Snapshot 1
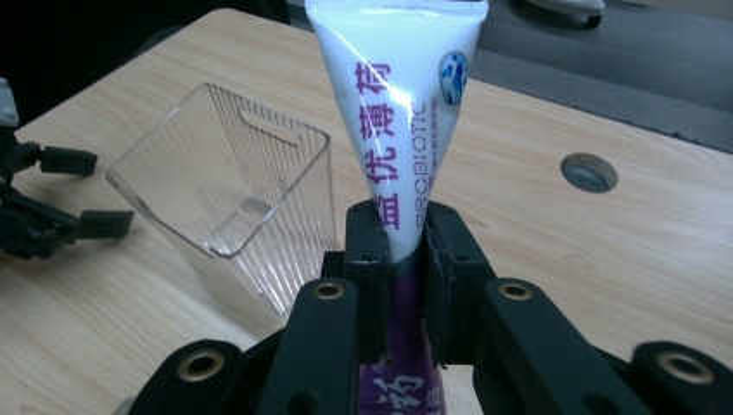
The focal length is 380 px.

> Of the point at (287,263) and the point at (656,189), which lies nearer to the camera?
the point at (287,263)
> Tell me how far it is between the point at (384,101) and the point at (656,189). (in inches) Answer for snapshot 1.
approximately 14.1 inches
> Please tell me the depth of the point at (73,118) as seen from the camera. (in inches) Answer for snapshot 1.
approximately 16.6 inches
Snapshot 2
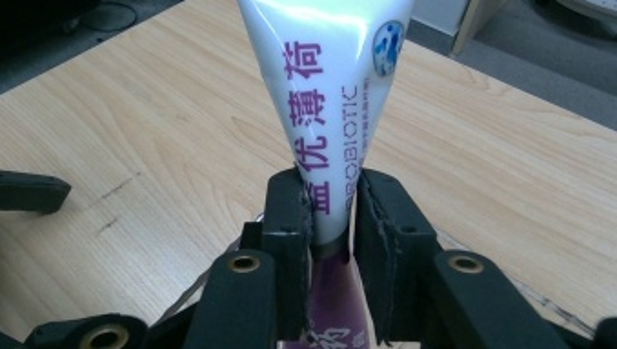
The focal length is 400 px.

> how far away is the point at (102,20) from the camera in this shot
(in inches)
approximately 56.2 inches
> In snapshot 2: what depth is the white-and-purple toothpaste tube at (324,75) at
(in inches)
approximately 2.8 inches
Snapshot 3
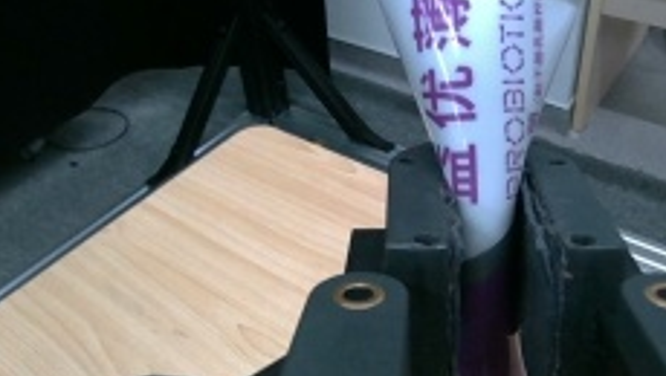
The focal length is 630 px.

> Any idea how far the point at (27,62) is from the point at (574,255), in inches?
approximately 61.5 inches
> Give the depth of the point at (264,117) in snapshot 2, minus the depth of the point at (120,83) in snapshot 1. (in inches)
-6.0 inches
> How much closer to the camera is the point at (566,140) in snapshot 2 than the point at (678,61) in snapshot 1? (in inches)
42.3 inches
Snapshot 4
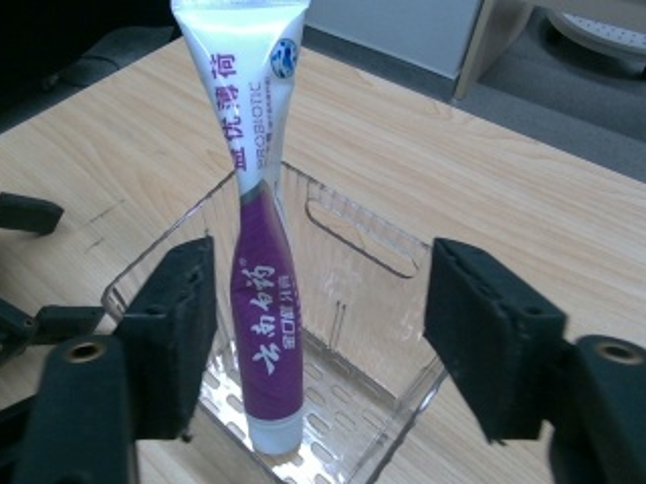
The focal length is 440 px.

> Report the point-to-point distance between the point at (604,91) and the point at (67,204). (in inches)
approximately 64.6 inches
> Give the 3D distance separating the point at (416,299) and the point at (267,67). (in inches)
approximately 4.1 inches
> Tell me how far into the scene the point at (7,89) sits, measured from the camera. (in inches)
approximately 47.8 inches
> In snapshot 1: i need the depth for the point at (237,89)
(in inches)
approximately 17.3 inches
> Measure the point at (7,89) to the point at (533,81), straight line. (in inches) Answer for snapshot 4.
approximately 64.6 inches
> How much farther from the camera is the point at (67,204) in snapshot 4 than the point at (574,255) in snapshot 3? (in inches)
9.7 inches
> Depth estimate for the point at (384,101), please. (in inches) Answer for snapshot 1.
approximately 2.8 inches
